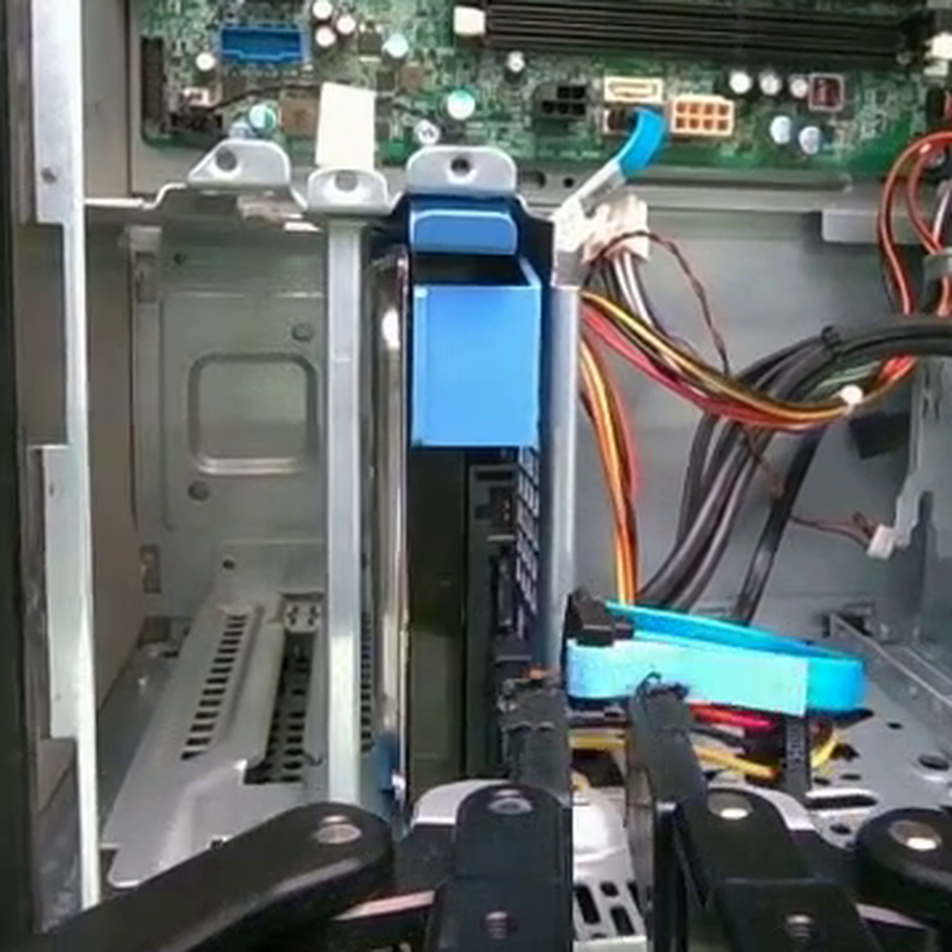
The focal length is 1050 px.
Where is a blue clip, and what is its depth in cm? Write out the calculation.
Pixel: (727, 664)
Edge pixels: (569, 649), (862, 673)
Apparent size = √((862 − 569)² + (673 − 649)²) = 294 px
Real size ≈ 5.1 cm
Distance = focal length × real size ÷ apparent size = 1050 × 5.1 ÷ 294 = 18.2 cm
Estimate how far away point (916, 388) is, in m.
0.293
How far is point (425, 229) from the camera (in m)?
0.164
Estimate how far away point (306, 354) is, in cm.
32.3
